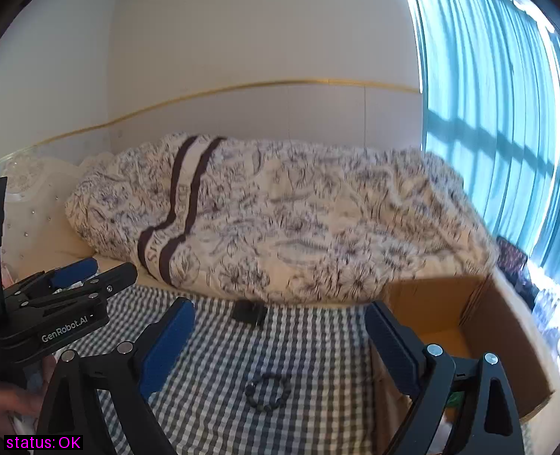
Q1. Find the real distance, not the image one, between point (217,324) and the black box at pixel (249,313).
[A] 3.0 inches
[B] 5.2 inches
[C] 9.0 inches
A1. A

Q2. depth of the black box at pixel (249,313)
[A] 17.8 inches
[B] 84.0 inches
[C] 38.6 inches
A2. A

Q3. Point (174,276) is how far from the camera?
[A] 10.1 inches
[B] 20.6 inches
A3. B

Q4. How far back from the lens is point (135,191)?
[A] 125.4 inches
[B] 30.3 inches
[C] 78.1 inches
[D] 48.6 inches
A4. B

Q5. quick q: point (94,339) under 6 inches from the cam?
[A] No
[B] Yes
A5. A

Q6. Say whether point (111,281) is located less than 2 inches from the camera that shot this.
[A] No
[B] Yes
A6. A

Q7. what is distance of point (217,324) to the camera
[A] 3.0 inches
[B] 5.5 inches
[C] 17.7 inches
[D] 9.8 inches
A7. C

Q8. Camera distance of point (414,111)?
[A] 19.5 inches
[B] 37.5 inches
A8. B

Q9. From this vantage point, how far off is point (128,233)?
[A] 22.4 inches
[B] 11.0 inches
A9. A

